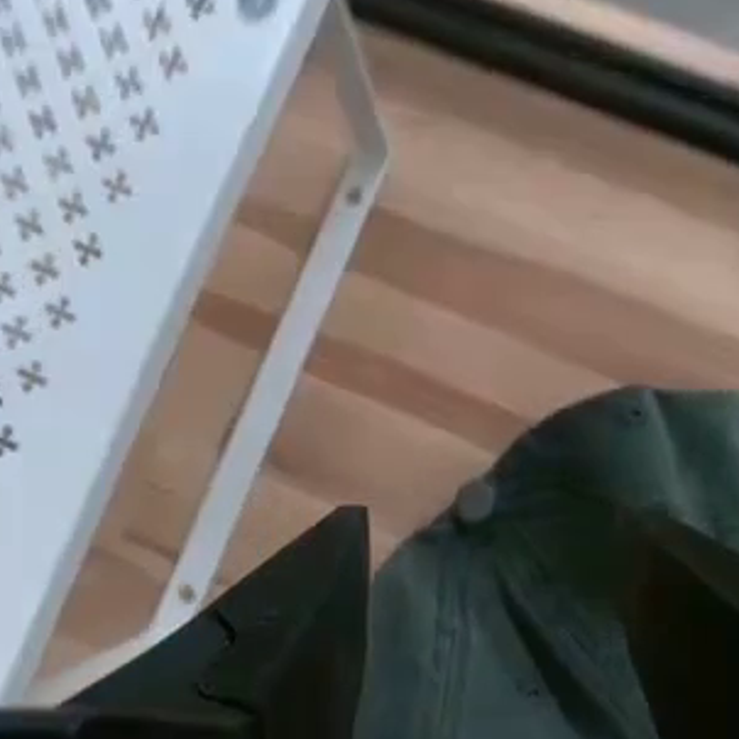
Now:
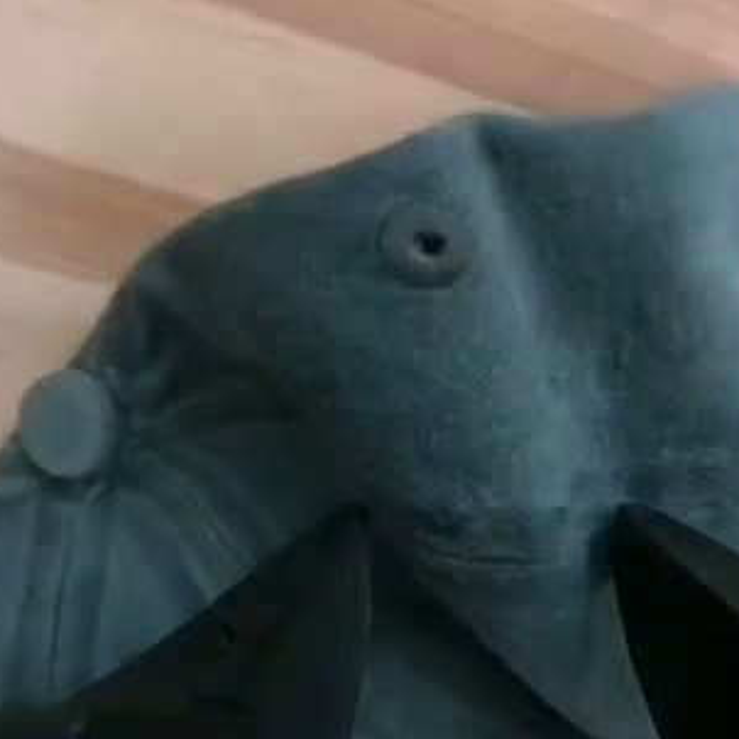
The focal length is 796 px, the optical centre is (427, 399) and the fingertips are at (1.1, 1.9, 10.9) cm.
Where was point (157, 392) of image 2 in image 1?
[515, 491]
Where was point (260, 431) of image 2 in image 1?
[552, 522]
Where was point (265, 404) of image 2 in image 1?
[559, 506]
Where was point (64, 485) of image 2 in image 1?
[464, 531]
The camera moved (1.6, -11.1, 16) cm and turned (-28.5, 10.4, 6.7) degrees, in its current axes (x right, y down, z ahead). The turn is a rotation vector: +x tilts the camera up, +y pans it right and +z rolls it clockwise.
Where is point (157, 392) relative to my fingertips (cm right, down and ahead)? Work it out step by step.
Match in image 1: (515, 491)
Lens distortion: small
With the camera's turn undone = (515, 491) rotated by (28.5, -10.4, -6.7) degrees = (354, 76)
Disparity in y = 76 - 392 = -316 px
Pixels from centre = 76 - 399 = -323 px
Depth = (focal length × move down - pixels from centre × move ahead) / disparity = (796 × (-11.1) - (-323) × 16) / (-316) = (-8835.6 - (-5168)) / (-316) = -3667.6 / (-316) = 11.6 cm
Right of the camera = (x - centre x) × depth / focal length = (157 - 427) × 11.6 / 796 = -3.9 cm
Down from the camera = (y - centre y) × depth / focal length = (392 - 399) × 11.6 / 796 = -0.1 cm
From the fingertips = (right, down, depth) - fingertips = (-3.9, -0.1, 11.6) - (1.1, 1.9, 10.9) = (-5.0, -2.0, 0.7) cm
Between the fingers? no
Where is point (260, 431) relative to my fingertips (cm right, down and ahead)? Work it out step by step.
Match in image 1: (552, 522)
Lens distortion: small
With the camera's turn undone = (552, 522) rotated by (28.5, -10.4, -6.7) degrees = (396, 107)
Disparity in y = 107 - 431 = -324 px
Pixels from centre = 107 - 399 = -292 px
Depth = (focal length × move down - pixels from centre × move ahead) / disparity = (796 × (-11.1) - (-292) × 16) / (-324) = (-8835.6 - (-4672)) / (-324) = -4163.6 / (-324) = 12.9 cm
Right of the camera = (x - centre x) × depth / focal length = (260 - 427) × 12.9 / 796 = -2.7 cm
Down from the camera = (y - centre y) × depth / focal length = (431 - 399) × 12.9 / 796 = 0.5 cm
From the fingertips = (right, down, depth) - fingertips = (-2.7, 0.5, 12.9) - (1.1, 1.9, 10.9) = (-3.8, -1.4, 2.0) cm
Between the fingers? no
